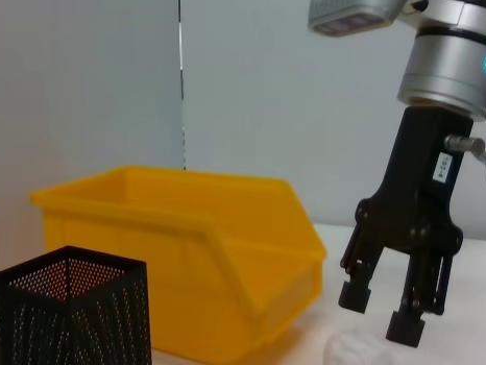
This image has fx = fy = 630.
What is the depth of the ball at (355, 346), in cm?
41.0
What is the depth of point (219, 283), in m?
0.46
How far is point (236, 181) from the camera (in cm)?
59.5
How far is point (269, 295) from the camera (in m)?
0.47
